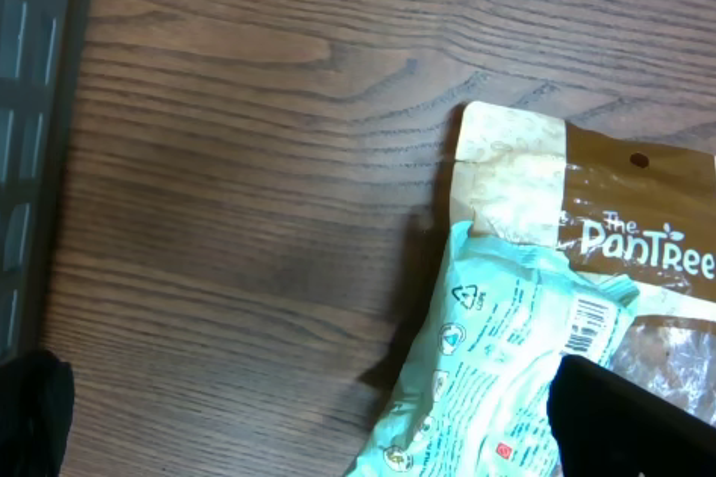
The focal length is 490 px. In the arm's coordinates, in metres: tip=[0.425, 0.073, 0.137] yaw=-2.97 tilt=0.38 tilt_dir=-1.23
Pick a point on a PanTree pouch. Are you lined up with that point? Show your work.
PanTree pouch: at (656, 212)
Spot straight below the gripper: (317, 250)
Gap right in the picture ≈ 0.136 m
Gap up in the picture ≈ 0.023 m
Picture right, in the arm's axes = (cos(yaw), sin(yaw)) = (cos(-2.97), sin(-2.97)) = (-0.985, -0.171)
Picture up, in the arm's axes = (-sin(yaw), cos(yaw)) = (0.171, -0.985)
Move = gap right × picture right + gap up × picture up = 0.136 × (-0.985, -0.171) + 0.023 × (0.171, -0.985) = (-0.130, -0.046) m
Goal = tip + move = (0.425, 0.073) + (-0.130, -0.046) = (0.295, 0.027) m
Distance to move = √((-0.130)² + (-0.046)²) = 0.138 m
Lined up (within 0.02 m)? 0.138 ≥ 0.02, so no
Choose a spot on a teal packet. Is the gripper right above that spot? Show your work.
Teal packet: at (518, 315)
Spot straight below the gripper: (317, 250)
Gap right in the picture ≈ 0.076 m
Gap up in the picture ≈ -0.014 m
Picture right, in the arm's axes = (cos(yaw), sin(yaw)) = (cos(-2.97), sin(-2.97)) = (-0.985, -0.171)
Picture up, in the arm's axes = (-sin(yaw), cos(yaw)) = (0.171, -0.985)
Move = gap right × picture right + gap up × picture up = 0.076 × (-0.985, -0.171) + (-0.014) × (0.171, -0.985) = (-0.077, 0.001) m
Goal = tip + move = (0.425, 0.073) + (-0.077, 0.001) = (0.348, 0.074) m
Distance to move = √((-0.077)² + 0.001²) = 0.077 m
Lined up (within 0.02 m)? 0.077 ≥ 0.02, so no
